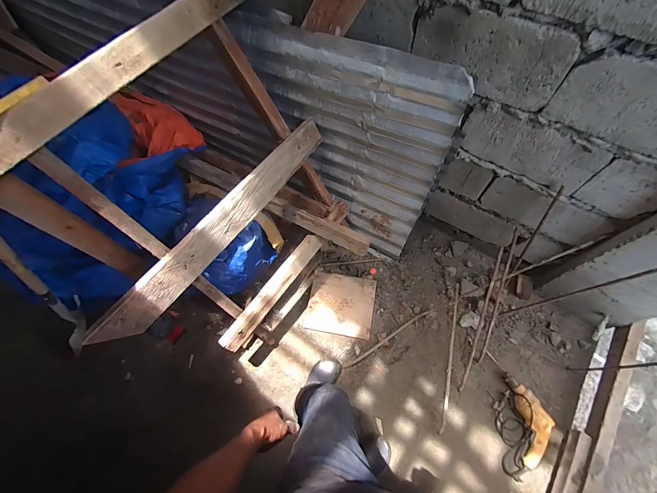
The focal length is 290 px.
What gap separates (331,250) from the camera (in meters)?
1.47

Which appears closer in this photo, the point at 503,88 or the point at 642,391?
the point at 503,88

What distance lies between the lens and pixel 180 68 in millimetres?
1195

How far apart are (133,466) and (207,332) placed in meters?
0.55

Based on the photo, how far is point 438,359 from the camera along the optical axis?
1247mm

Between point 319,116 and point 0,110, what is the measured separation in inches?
32.55

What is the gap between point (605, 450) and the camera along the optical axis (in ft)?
3.23

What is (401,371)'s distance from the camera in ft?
4.06

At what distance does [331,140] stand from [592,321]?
4.186 ft

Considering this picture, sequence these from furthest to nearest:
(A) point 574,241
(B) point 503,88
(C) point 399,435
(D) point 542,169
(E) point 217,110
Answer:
(E) point 217,110
(C) point 399,435
(A) point 574,241
(D) point 542,169
(B) point 503,88

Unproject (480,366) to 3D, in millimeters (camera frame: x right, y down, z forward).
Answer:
(639, 507, 1232)

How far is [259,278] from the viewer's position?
137.2 cm

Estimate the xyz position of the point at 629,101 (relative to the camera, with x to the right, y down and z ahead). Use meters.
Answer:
(0.708, -0.339, 0.688)

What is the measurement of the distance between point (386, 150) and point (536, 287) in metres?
0.90

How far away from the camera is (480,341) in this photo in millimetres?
1206

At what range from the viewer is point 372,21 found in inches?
35.33

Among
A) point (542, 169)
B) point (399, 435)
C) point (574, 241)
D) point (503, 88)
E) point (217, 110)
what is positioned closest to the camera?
point (503, 88)

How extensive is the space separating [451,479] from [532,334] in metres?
0.67

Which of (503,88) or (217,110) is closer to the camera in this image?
(503,88)

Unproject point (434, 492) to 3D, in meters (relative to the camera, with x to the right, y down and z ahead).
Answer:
(0.390, 0.907, 1.079)

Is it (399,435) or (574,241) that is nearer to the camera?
(574,241)

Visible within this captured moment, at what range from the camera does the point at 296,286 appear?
4.599ft

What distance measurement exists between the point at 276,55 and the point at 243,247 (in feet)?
2.32
